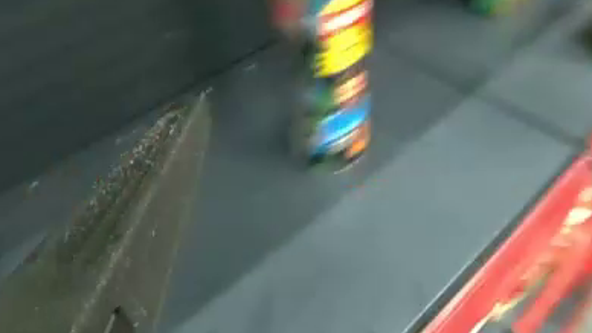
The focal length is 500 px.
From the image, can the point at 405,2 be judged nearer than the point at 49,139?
No

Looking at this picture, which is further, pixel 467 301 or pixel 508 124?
pixel 508 124

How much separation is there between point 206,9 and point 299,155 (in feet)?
0.505

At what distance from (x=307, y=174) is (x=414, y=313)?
0.156 meters

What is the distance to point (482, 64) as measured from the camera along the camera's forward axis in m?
0.542

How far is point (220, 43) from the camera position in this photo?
0.479 meters

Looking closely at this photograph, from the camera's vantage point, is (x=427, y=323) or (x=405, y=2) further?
(x=405, y=2)

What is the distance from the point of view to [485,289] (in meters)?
0.380

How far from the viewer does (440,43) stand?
1.884 ft

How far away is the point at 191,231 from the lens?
424mm

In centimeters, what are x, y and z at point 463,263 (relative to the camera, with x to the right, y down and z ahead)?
(13.1, 7.6, 38.1)

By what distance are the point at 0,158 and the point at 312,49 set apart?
259 mm

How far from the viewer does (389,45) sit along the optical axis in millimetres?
578

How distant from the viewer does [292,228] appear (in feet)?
1.366

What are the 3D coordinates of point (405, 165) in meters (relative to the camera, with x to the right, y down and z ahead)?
(0.101, -0.001, 0.449)

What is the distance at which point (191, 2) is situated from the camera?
0.437 m

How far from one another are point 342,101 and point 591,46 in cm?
36.8
